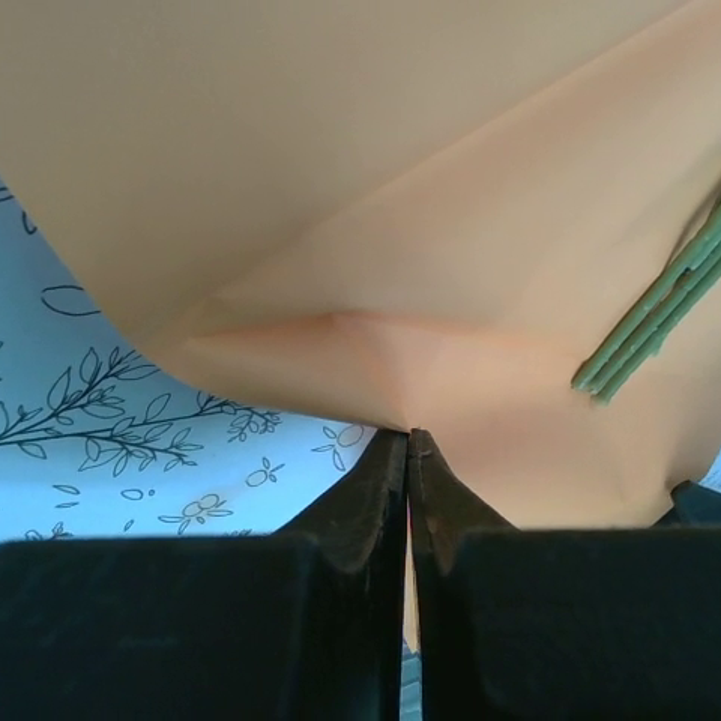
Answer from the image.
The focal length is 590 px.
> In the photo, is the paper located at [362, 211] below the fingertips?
No.
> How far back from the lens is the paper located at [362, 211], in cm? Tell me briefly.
I'd estimate 11.8 cm.
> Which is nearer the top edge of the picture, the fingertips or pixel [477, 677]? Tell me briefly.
The fingertips are closer to the top edge than pixel [477, 677].
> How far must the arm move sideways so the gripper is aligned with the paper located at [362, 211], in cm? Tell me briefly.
Roughly 0.9 cm to the left for the paper located at [362, 211].
